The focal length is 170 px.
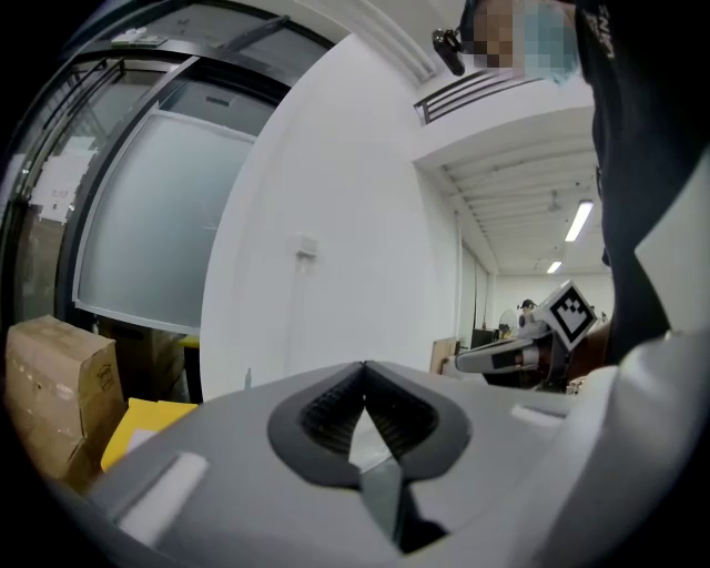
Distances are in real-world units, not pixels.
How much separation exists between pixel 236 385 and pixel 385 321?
80.4cm

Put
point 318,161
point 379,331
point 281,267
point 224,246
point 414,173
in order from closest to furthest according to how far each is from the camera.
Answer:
point 224,246 → point 281,267 → point 318,161 → point 379,331 → point 414,173

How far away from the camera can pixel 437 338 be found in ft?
4.61

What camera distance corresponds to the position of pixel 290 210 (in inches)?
25.65

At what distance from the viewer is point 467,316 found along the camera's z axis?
2.29 m

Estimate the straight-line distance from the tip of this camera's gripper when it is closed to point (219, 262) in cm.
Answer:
62.0

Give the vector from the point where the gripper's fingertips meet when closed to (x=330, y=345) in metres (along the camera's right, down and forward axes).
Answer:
(-0.127, 0.245, 0.638)

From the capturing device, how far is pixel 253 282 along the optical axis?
563 millimetres

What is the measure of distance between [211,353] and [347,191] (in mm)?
949

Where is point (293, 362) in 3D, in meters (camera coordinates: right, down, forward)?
(-0.260, 0.338, 0.638)

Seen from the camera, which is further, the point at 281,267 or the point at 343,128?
the point at 343,128

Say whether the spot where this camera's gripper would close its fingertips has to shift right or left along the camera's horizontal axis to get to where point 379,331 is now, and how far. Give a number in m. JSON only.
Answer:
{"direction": "right", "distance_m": 0.134}

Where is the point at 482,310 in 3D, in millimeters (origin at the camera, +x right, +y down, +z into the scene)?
(2584, 583, 2934)

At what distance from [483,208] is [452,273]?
3.224 ft

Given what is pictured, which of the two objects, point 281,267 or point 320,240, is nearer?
point 281,267

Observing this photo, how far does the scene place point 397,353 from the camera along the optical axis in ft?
3.42

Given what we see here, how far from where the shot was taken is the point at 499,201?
1467 millimetres

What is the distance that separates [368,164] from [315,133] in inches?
15.00

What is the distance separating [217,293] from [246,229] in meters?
0.25

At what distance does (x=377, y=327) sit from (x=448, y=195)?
1.65 m

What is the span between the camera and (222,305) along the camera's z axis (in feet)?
1.60

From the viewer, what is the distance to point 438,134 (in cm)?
106.6

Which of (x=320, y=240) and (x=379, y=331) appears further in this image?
(x=379, y=331)

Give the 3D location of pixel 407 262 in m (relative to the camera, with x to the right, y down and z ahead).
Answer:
(0.364, -0.135, 1.138)

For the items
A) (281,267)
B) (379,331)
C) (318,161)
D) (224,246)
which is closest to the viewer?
(224,246)

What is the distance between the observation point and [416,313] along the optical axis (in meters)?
1.19

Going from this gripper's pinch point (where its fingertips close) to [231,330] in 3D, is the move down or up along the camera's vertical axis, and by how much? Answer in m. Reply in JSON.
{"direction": "down", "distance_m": 0.118}
